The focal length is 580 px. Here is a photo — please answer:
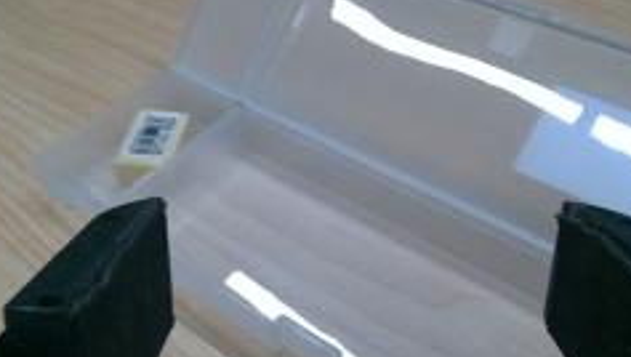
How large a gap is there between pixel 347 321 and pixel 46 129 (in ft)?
0.532

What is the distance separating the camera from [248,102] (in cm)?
23.6

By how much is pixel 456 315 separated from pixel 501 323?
0.048 ft

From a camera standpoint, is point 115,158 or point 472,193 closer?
point 472,193

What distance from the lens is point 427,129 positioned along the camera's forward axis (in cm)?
20.8

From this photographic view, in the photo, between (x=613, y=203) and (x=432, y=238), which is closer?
(x=613, y=203)

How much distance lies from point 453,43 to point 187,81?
0.110 metres

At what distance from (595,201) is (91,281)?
0.162 m

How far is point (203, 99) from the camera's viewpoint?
0.810 feet

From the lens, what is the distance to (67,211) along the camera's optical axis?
0.732 feet

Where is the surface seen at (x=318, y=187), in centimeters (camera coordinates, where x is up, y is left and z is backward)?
(-0.4, -0.1, -23.0)

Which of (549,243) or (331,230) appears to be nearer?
(549,243)

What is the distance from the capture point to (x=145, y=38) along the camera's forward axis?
0.309 meters

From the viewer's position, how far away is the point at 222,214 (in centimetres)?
22.1

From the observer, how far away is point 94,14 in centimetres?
32.7

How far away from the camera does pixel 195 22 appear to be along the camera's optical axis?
0.821 feet

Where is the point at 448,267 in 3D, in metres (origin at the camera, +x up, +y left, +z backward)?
(-0.032, -0.047, -0.203)
